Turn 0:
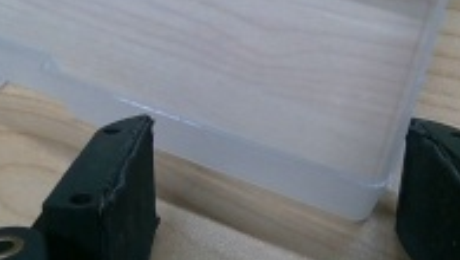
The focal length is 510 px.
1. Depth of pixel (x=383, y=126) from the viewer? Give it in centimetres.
12.0 cm
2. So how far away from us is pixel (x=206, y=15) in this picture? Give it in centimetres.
13.9 cm
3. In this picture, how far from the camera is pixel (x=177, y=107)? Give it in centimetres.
12.5 cm
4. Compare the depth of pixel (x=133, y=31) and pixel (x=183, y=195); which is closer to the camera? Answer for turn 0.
pixel (x=183, y=195)
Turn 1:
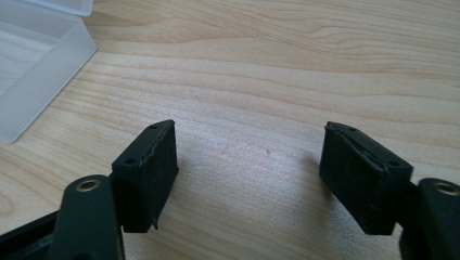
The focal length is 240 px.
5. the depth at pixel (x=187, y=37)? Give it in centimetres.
14.6 cm
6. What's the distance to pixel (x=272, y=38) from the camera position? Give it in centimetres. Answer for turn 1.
14.6 cm
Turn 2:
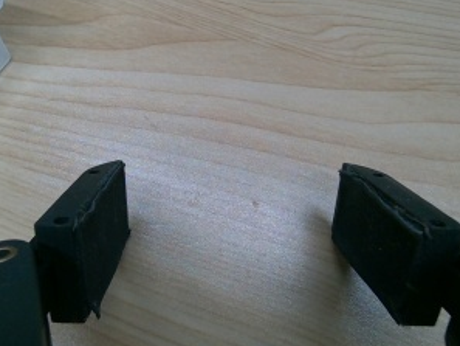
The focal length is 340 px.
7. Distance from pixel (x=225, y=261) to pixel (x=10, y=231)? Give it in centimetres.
6.8 cm
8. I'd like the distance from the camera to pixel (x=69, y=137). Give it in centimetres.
11.8 cm
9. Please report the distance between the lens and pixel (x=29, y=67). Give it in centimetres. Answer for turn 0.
12.9 cm
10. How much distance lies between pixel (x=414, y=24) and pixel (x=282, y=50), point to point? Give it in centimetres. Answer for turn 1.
9.2 cm
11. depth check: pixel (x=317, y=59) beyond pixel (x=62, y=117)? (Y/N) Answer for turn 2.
Y
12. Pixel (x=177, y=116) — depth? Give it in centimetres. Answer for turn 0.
12.2 cm
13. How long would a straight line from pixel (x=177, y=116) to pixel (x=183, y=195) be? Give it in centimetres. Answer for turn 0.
2.0 cm
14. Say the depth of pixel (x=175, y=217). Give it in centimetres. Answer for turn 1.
9.6 cm
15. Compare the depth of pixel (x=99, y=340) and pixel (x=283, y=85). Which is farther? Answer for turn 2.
pixel (x=283, y=85)
